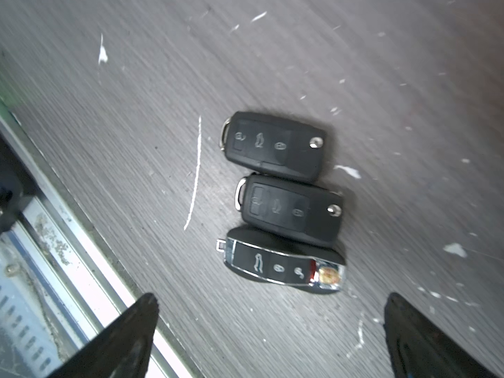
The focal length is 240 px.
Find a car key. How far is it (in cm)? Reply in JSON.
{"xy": [263, 257], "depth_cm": 14.0}
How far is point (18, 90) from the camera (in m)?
0.21
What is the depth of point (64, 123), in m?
0.20
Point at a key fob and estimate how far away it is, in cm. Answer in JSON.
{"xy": [272, 145], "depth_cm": 14.1}
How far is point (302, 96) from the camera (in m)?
0.15
